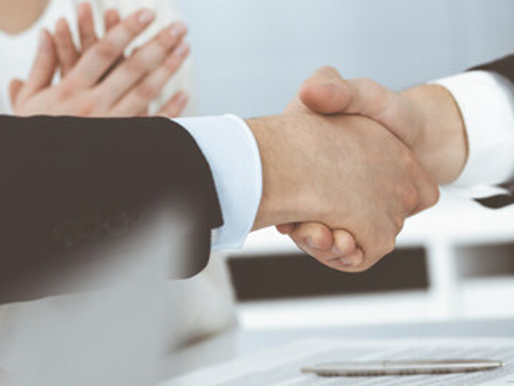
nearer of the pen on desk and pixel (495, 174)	pen on desk
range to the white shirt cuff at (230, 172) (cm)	105.5
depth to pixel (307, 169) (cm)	112.3
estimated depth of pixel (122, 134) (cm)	100.9
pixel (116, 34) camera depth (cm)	138.1
